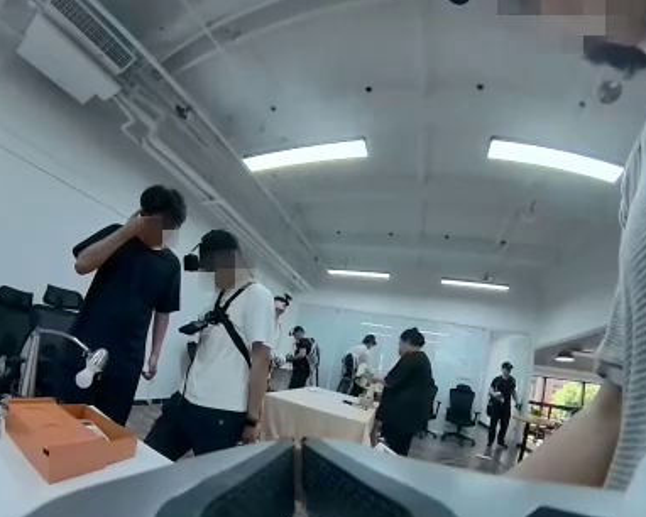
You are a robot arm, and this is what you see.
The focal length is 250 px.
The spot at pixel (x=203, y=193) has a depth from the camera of 3.01 m.
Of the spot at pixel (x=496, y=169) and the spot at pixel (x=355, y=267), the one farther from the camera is the spot at pixel (x=355, y=267).
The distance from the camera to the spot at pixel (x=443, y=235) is 4.77 m.
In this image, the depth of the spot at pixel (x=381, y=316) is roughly 5.43 m.
